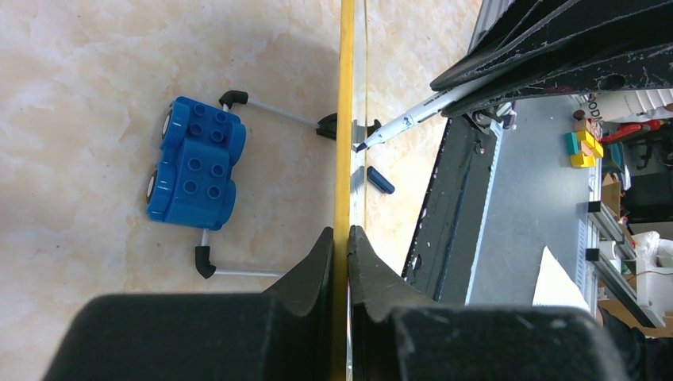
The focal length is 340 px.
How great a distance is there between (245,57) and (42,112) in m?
0.159

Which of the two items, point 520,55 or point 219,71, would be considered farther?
point 219,71

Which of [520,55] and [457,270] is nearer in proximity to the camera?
[520,55]

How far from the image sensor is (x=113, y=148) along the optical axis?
9.45 inches

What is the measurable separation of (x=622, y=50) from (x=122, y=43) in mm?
307

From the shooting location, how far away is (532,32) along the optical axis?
15.6cm

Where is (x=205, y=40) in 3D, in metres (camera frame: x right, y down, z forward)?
(-0.117, -0.129, 0.293)

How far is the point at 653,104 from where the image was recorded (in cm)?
78.0

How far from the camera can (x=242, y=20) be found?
0.318m

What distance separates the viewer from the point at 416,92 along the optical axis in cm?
46.8

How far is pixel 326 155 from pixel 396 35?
0.220 meters

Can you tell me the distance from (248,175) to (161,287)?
0.111 metres

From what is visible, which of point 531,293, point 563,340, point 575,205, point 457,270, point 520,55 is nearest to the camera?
point 563,340

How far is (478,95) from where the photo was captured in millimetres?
183

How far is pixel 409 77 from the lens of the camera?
46.3 centimetres

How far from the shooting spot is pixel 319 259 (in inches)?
4.42

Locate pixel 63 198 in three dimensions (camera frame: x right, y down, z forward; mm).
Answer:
(-180, 5, 219)

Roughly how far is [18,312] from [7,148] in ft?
0.322

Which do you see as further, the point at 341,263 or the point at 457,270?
the point at 457,270

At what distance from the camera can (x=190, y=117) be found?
0.251 meters

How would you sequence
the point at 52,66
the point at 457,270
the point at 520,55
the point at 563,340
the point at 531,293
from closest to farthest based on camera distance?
1. the point at 563,340
2. the point at 520,55
3. the point at 52,66
4. the point at 457,270
5. the point at 531,293

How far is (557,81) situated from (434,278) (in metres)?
0.315

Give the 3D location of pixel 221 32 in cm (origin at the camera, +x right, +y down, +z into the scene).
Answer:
(-10.8, -14.1, 30.3)
